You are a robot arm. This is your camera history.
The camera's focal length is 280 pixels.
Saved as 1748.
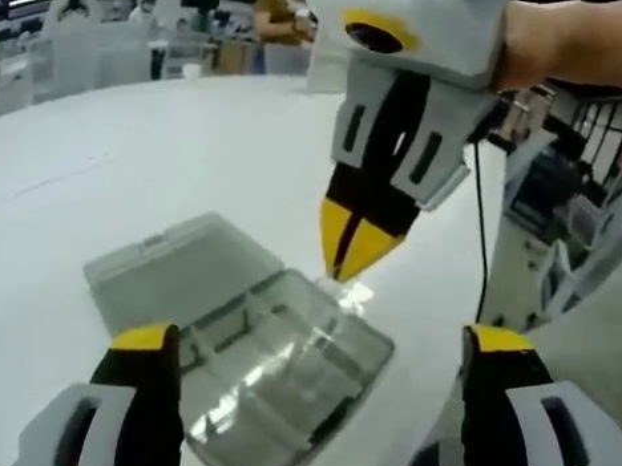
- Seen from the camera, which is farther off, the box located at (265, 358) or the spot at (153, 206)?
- the spot at (153, 206)
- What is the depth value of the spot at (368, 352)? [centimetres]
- 20.3 centimeters
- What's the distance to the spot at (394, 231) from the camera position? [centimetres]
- 13.7 centimeters
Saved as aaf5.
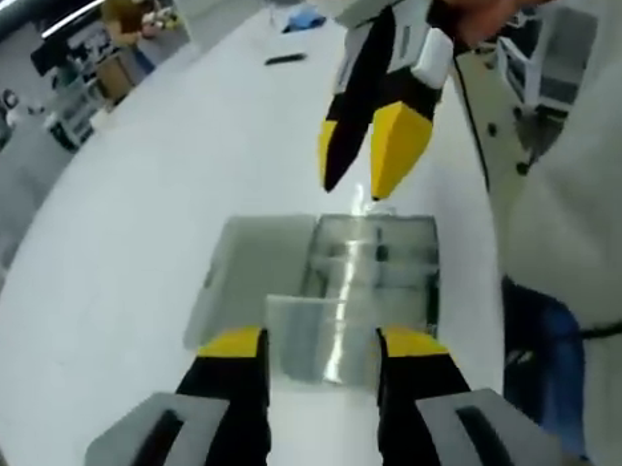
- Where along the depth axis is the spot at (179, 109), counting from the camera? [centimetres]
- 63.5 centimeters
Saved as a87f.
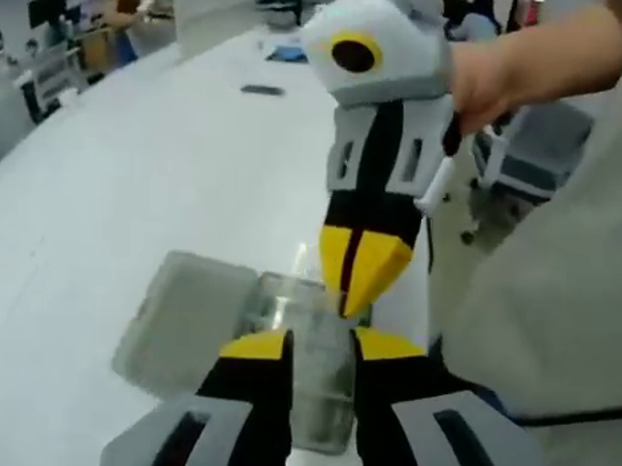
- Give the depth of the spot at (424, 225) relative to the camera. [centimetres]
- 40.3 centimeters
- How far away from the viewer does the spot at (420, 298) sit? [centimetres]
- 32.7 centimeters
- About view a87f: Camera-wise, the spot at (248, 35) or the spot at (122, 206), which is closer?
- the spot at (122, 206)
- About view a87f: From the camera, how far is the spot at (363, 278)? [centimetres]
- 13.9 centimeters
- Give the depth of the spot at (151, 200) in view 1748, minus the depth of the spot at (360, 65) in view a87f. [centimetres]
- 21.4 centimeters
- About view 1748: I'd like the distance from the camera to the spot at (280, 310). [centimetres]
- 26.1 centimeters
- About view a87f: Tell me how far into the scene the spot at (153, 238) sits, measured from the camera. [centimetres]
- 35.3 centimeters
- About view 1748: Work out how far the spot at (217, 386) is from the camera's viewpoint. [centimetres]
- 19.1 centimeters
